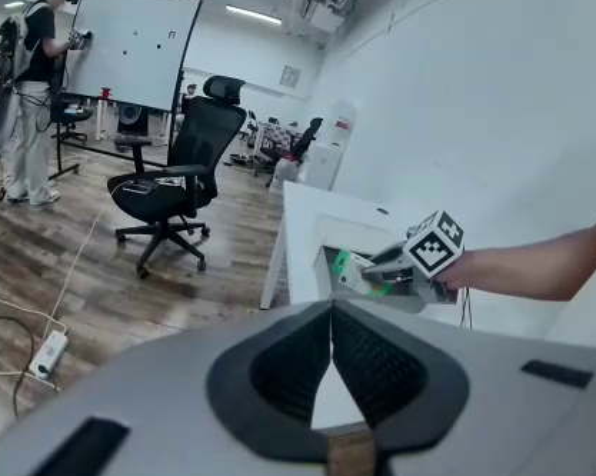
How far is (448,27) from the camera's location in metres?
0.63

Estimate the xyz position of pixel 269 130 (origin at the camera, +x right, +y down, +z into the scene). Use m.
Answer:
(-0.519, -1.772, 3.319)

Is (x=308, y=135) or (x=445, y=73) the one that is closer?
(x=445, y=73)

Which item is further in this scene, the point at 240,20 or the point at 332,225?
the point at 240,20

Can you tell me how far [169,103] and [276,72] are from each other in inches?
174.82

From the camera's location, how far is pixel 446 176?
0.72m

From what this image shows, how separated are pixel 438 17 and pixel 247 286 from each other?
2.07m

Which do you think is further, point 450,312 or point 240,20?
point 240,20

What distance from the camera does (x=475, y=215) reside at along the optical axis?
1.927 feet

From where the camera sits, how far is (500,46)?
0.39 meters

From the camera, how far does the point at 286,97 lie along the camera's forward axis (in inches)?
187.86

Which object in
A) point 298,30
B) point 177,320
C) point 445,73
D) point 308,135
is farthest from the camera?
point 298,30

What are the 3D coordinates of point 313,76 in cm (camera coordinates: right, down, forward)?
(29.9, -410.5, 452.9)

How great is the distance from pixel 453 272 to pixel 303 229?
1.379ft

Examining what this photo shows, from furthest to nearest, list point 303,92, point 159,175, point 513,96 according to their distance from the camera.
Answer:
point 303,92
point 159,175
point 513,96

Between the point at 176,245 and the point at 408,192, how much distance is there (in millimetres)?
1525

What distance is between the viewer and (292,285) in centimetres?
43.9

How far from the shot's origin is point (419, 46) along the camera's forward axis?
875 millimetres

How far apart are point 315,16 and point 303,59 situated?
211.0 centimetres

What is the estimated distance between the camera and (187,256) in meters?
1.43

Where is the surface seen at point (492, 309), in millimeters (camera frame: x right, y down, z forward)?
(550, 238, 480)

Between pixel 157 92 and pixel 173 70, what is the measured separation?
0.646 feet

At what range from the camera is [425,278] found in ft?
1.01
